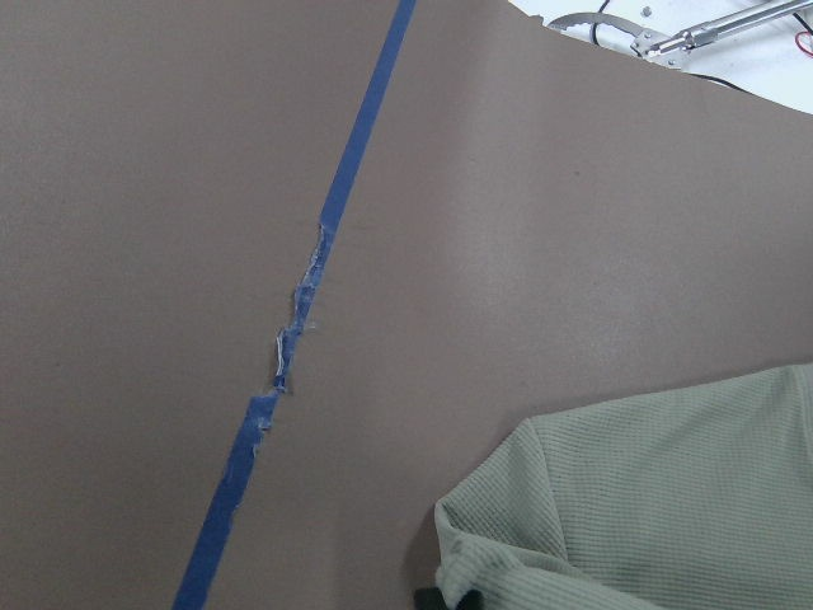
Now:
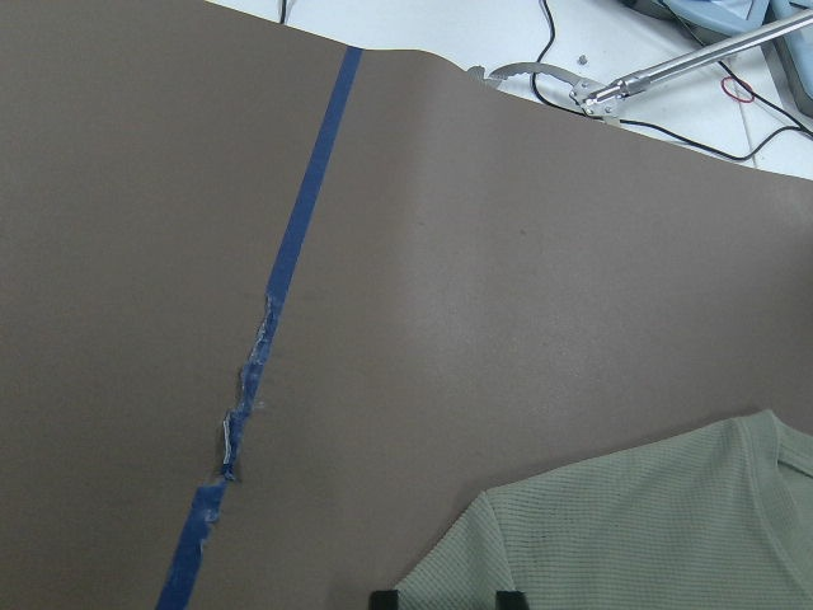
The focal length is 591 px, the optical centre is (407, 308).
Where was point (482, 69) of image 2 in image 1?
[540, 18]
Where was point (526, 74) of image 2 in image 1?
[586, 24]
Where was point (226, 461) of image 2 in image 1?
[279, 374]
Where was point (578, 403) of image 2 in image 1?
[627, 341]
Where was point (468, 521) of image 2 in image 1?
[511, 445]
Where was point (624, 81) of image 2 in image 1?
[690, 33]
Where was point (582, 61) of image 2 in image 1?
[646, 13]
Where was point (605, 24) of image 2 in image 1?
out of view
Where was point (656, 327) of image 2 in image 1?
[712, 272]
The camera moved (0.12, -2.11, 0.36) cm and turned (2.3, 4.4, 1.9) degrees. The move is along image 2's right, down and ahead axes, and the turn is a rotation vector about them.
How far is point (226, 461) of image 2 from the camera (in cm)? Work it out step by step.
Match in image 1: (279, 374)
Lens distortion: small
Without the rotation = (279, 374) rotated by (-2.3, -4.4, -1.9) degrees = (232, 405)
Shift in y = 405 - 461 = -56 px
Pixels from centre = 405 - 308 = 97 px
Depth = (focal length * move down - pixels from centre * move ahead) / shift = (591 * (-2.11) - 97 * 0.36) / (-56) = (-1247.01 - 34.92) / (-56) = -1281.93 / (-56) = 22.9 cm
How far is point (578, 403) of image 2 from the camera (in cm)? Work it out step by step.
Match in image 1: (627, 341)
Lens distortion: small
Without the rotation = (627, 341) rotated by (-2.3, -4.4, -1.9) degrees = (579, 357)
Shift in y = 357 - 403 = -46 px
Pixels from centre = 357 - 308 = 49 px
Depth = (focal length * move down - pixels from centre * move ahead) / shift = (591 * (-2.11) - 49 * 0.36) / (-46) = (-1247.01 - 17.64) / (-46) = -1264.65 / (-46) = 27.5 cm
